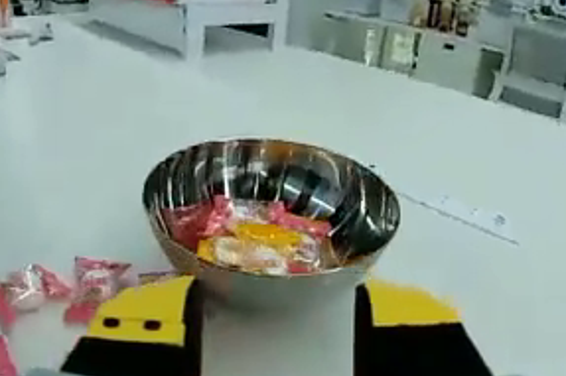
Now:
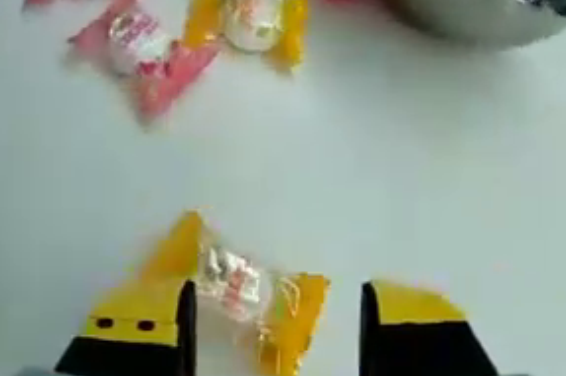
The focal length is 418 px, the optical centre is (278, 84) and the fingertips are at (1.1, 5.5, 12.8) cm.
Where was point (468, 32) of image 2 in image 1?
[297, 306]
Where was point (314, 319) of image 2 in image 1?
out of view
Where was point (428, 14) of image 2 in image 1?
[253, 303]
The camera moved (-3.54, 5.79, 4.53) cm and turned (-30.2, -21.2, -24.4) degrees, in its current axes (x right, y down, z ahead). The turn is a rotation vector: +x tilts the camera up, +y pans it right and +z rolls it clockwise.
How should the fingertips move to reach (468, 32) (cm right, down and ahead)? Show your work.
Match in image 1: (297, 306)
Lens distortion: too large to triangulate
Depth by eye ≈ 24.1 cm
Right of the camera ≈ 11.9 cm
Down from the camera ≈ -3.3 cm
From the fingertips = (right, down, depth) - fingertips = (11.9, -3.3, 24.1) - (1.1, 5.5, 12.8) = (10.8, -8.8, 11.3) cm
Between the fingers? no
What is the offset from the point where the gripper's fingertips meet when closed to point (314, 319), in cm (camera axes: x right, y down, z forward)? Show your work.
Match in image 1: out of view, so can't triangulate
Depth by eye ≈ 14.7 cm
Right of the camera ≈ 1.4 cm
Down from the camera ≈ 9.4 cm
From the fingertips = (right, down, depth) - fingertips = (1.4, 9.4, 14.7) - (1.1, 5.5, 12.8) = (0.3, 3.9, 1.9) cm
Between the fingers? no
